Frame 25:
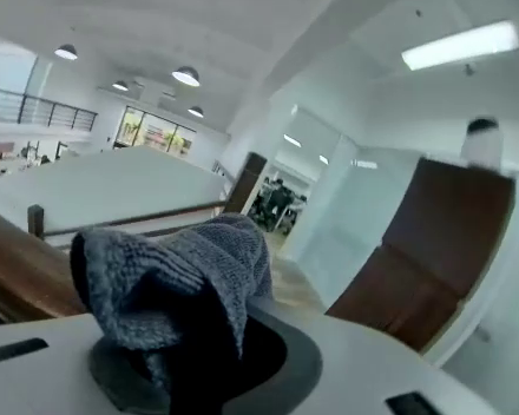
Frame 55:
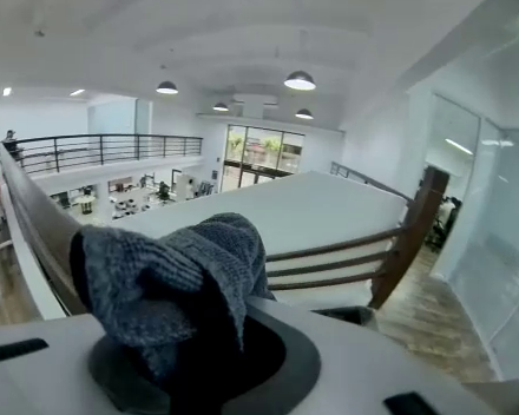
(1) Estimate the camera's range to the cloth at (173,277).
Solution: The depth is 6.3 cm.
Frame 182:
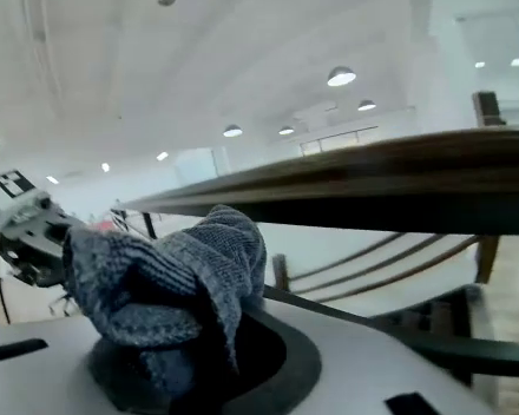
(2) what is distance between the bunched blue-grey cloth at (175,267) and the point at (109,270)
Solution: Somewhere around 2.5 cm.
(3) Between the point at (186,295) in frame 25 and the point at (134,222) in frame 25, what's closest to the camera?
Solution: The point at (186,295) in frame 25 sits closer.
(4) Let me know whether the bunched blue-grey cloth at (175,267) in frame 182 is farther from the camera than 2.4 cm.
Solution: yes
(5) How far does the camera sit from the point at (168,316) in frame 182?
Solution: I'd estimate 5.9 cm.
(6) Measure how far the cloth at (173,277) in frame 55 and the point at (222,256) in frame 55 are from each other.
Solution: It comes to 2.5 cm.
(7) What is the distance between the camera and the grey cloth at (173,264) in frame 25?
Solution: Roughly 6.1 cm.
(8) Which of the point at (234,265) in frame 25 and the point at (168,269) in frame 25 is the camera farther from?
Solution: The point at (234,265) in frame 25 is further.
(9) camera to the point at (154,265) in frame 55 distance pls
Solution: 5.8 cm.
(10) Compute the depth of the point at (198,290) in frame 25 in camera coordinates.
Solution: Around 6.3 cm.
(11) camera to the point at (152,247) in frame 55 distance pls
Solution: I'd estimate 5.9 cm.
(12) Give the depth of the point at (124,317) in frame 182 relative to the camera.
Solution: Roughly 5.0 cm from the viewpoint.
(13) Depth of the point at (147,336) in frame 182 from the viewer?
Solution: The depth is 5.2 cm.
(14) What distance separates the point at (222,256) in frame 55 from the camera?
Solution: 8.0 cm, roughly.
